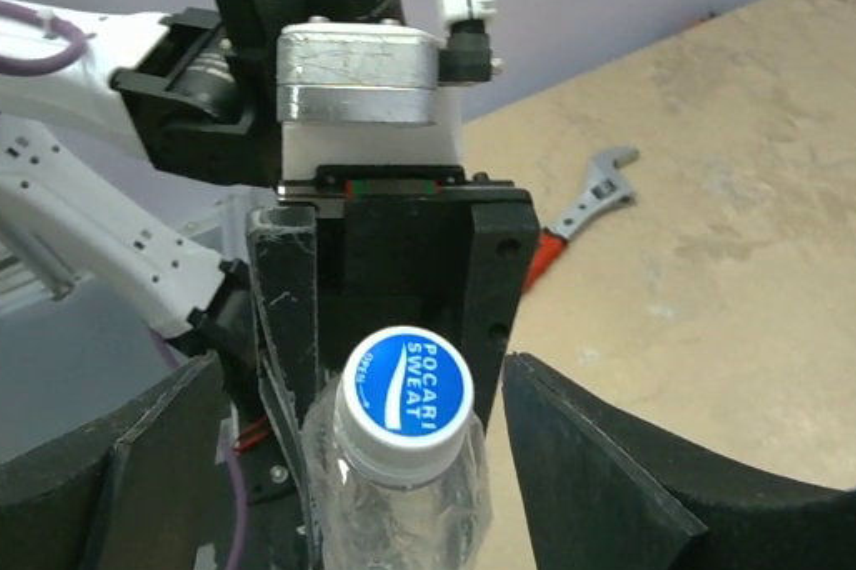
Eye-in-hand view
(1) If a card slides sideways across the lens and the wrench at (608, 192) is still visible after the cap at (407, 384) is hidden, which side did the card come from, right or left?
1) left 2) right
Solution: 1
(2) Should I tell a person facing the camera to turn to their right from the cap at (407, 384) to find the wrench at (608, 192)?
1) no 2) yes
Solution: 1
(3) Would the lens need a longer focus distance for the cap at (407, 384) than for the wrench at (608, 192)?
1) no 2) yes
Solution: 1
(4) Suppose someone stood far beyond both objects, looking straight back toward the camera. Which would be farther from them, the wrench at (608, 192) or the cap at (407, 384)?
1) the cap 2) the wrench
Solution: 1
